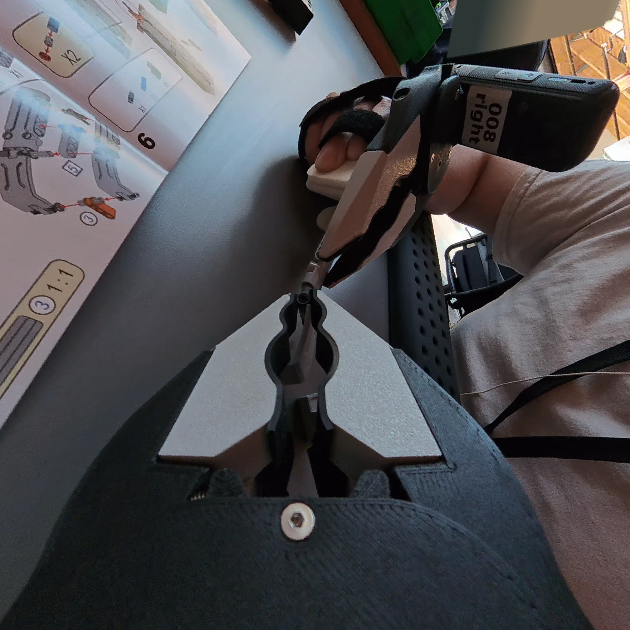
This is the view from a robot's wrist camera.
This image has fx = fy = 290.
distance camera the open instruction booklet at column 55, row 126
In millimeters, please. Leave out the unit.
99

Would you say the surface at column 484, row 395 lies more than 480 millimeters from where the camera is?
nope

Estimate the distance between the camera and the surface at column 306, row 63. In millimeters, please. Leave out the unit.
343

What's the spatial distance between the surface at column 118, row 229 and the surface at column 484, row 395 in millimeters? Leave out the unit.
336

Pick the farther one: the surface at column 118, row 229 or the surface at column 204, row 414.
surface at column 118, row 229

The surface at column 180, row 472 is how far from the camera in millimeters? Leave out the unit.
60

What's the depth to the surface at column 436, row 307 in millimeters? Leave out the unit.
323

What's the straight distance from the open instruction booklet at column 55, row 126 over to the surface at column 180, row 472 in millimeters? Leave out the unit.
124

